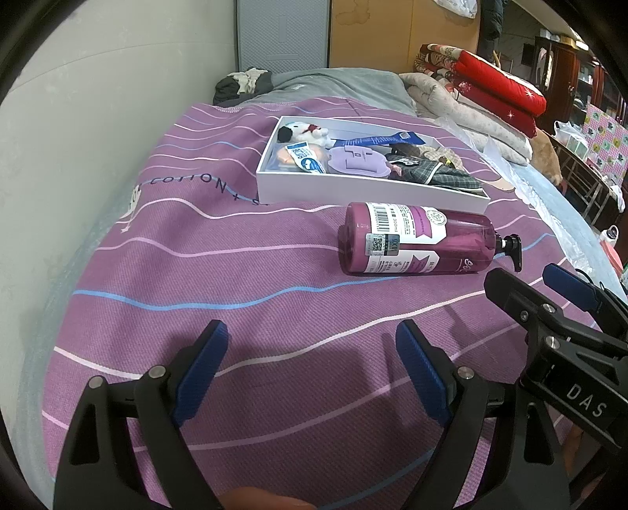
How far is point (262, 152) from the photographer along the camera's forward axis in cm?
29.7

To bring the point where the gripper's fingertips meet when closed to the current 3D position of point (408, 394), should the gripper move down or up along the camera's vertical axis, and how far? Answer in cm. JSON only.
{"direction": "down", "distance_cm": 3.9}

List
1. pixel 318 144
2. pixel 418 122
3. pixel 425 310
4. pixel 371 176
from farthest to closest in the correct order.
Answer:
1. pixel 418 122
2. pixel 318 144
3. pixel 371 176
4. pixel 425 310

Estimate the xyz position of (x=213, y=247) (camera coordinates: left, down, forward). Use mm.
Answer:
(73, -9, 170)

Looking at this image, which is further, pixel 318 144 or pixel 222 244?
pixel 318 144

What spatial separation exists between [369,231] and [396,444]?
5.32 inches

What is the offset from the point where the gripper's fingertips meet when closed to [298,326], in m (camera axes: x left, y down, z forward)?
(0.007, 0.006, 0.011)

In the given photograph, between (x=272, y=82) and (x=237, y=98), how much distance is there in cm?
18.8

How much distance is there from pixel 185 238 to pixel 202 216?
3.0 centimetres

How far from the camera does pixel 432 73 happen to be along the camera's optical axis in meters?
0.70

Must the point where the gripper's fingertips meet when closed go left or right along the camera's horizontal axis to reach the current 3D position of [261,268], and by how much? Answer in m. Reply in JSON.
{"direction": "left", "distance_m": 0.035}

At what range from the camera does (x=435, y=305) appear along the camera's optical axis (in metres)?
0.16

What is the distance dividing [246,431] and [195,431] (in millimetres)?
27

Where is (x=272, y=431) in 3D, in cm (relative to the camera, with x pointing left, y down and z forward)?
(1.9, 8.3, 9.4)

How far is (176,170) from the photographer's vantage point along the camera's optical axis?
0.729 feet

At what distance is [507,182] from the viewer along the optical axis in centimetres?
31.4

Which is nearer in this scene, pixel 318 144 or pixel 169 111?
pixel 318 144

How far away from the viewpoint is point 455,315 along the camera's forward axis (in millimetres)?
148

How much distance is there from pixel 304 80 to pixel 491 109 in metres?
0.70

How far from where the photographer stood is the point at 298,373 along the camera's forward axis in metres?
0.12

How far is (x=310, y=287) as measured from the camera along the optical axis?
0.545ft

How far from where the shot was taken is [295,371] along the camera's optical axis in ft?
0.39

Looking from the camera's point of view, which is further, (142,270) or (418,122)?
(418,122)

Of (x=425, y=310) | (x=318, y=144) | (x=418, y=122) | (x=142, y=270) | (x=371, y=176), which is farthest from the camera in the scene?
(x=418, y=122)

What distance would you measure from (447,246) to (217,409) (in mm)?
188

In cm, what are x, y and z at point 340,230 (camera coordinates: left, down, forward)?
(-2.6, -2.6, 21.9)

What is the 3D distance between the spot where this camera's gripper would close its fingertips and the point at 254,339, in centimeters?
3.5
